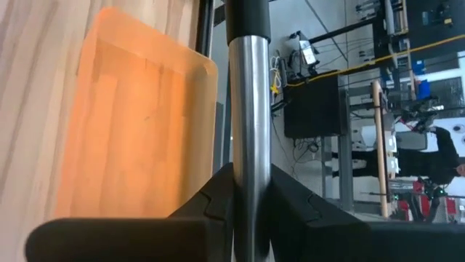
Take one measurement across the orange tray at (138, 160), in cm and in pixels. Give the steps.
Real size ≈ 19.1 cm
Edge pixels: (72, 110), (213, 134)
Size in pixels = √((213 - 72)² + (134 - 110)²) = 143 px
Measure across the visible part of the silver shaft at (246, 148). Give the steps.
Real size ≈ 1.3 cm
Edge pixels: (233, 149), (269, 148)
Size in pixels = √((269 - 233)² + (149 - 148)²) = 36 px
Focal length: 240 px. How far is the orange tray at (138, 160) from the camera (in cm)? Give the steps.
Distance from the camera = focal length × real size / size in pixels = 240 × 19.1 / 143 = 32.1 cm
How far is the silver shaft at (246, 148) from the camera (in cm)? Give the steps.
Distance from the camera = focal length × real size / size in pixels = 240 × 1.3 / 36 = 8.7 cm
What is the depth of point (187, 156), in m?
0.396
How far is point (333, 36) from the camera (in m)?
2.824
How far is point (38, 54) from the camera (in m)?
0.261
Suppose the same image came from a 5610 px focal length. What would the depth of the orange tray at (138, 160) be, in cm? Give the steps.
Distance from the camera = focal length × real size / size in pixels = 5610 × 19.1 / 143 = 749.3 cm
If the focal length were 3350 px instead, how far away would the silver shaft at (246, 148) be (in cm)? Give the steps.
Distance from the camera = focal length × real size / size in pixels = 3350 × 1.3 / 36 = 121.0 cm
